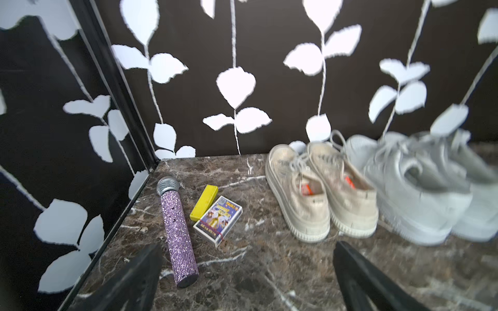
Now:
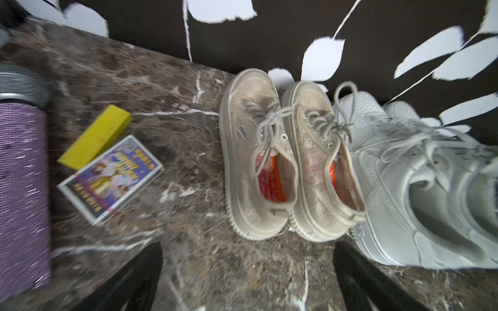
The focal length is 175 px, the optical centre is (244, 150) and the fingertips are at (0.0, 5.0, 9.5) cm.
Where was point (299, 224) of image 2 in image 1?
[342, 222]
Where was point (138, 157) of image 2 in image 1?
[228, 205]
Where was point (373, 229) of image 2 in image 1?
[402, 212]
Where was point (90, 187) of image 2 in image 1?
[208, 224]
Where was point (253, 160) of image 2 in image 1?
[293, 182]
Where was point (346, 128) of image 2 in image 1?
[344, 153]
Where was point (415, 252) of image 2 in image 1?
[432, 211]
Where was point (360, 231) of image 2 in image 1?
[397, 221]
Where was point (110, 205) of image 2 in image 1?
[220, 232]
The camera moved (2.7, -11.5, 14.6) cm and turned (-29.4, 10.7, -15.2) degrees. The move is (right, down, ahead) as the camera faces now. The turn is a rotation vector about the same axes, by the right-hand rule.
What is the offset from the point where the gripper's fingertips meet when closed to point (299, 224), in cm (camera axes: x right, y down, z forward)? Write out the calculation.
Match in image 1: (342, 222)
Lens distortion: small
Without the rotation = (342, 222) rotated by (29.4, -10.7, 15.2) degrees = (289, 143)
Disparity in y = 143 - 224 = -81 px
Pixels from centre = 143 - 150 = -7 px
Depth = (focal length × move down - pixels from centre × move ahead) / disparity = (175 × (-11.5) - (-7) × 14.6) / (-81) = (-2012.5 - (-102.2)) / (-81) = -1910.3 / (-81) = 23.6 cm
Right of the camera ≈ 7.5 cm
Down from the camera ≈ 9.3 cm
From the fingertips = (right, down, depth) - fingertips = (7.5, 9.3, 23.6) - (0.0, 5.0, 9.5) = (7.5, 4.3, 14.1) cm
Between the fingers? no
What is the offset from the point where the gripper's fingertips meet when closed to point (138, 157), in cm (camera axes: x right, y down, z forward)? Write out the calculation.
Match in image 1: (228, 205)
Lens distortion: small
Without the rotation = (228, 205) rotated by (29.4, -10.7, 15.2) degrees = (192, 103)
Disparity in x = 192 - 138 = 54 px
Pixels from centre = 192 - 244 = -52 px
Depth = (focal length × move right - pixels from centre × move ahead) / disparity = (175 × 2.7 - (-52) × 14.6) / 54 = (472.5 - (-759.2)) / 54 = 1231.7 / 54 = 22.8 cm
Right of the camera = (x - centre x) × depth / focal length = (138 - 244) × 22.8 / 175 = -13.8 cm
Down from the camera = (y - centre y) × depth / focal length = (157 - 150) × 22.8 / 175 = 0.9 cm
From the fingertips = (right, down, depth) - fingertips = (-13.8, 0.9, 22.8) - (0.0, 5.0, 9.5) = (-13.8, -4.1, 13.3) cm
Between the fingers? no
